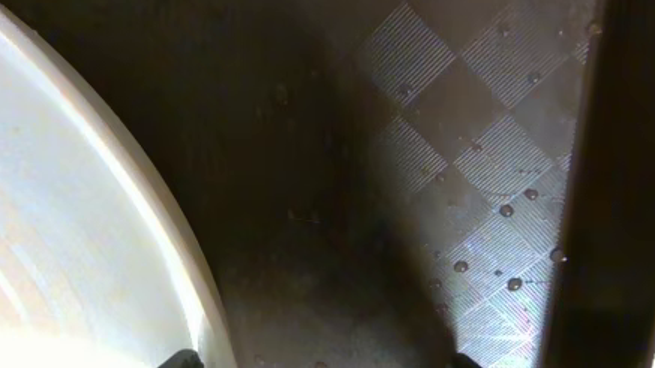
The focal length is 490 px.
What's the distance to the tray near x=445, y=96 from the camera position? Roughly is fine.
Depth: 8 cm.

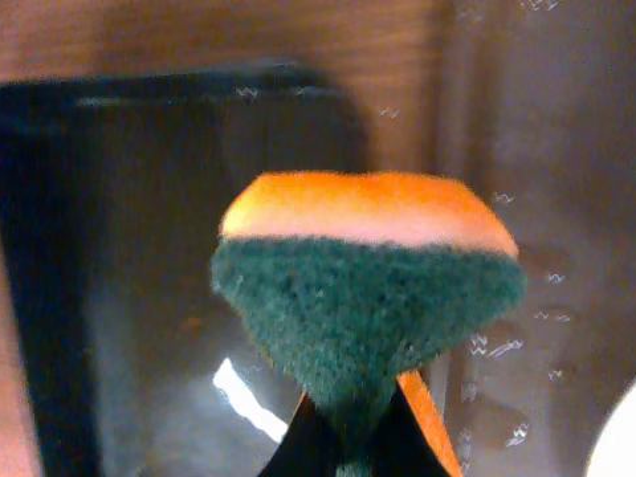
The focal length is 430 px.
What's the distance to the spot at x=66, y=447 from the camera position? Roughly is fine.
Depth: 26 cm.

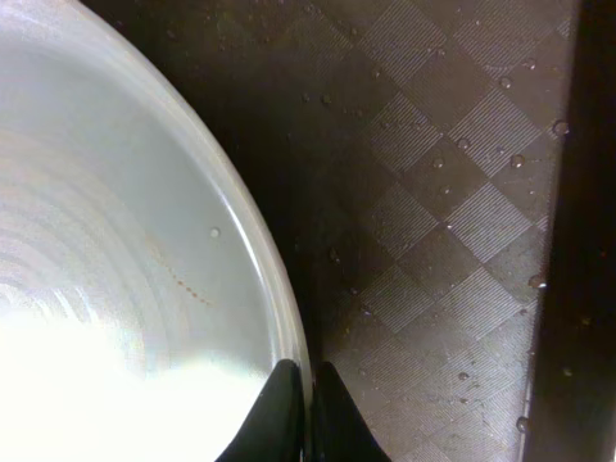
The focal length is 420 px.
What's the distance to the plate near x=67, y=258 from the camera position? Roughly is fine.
Depth: 11 cm.

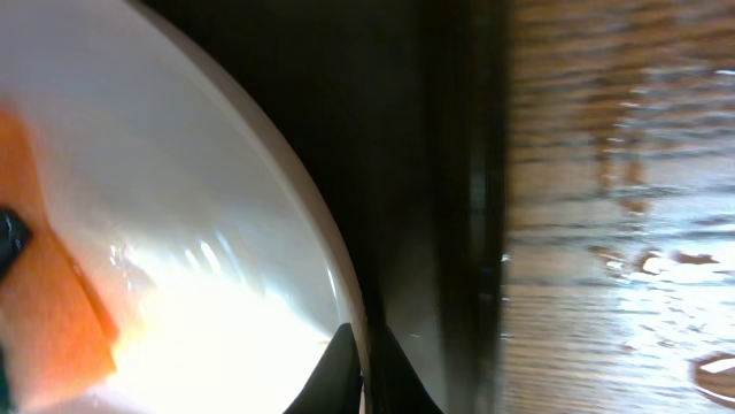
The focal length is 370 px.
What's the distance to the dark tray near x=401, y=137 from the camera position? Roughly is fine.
Depth: 8 cm.

